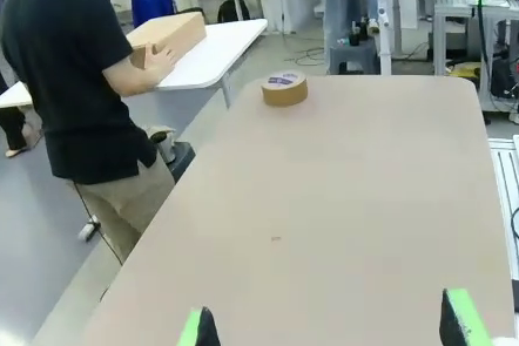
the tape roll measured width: 103 mm
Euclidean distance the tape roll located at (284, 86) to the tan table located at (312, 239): 442 mm
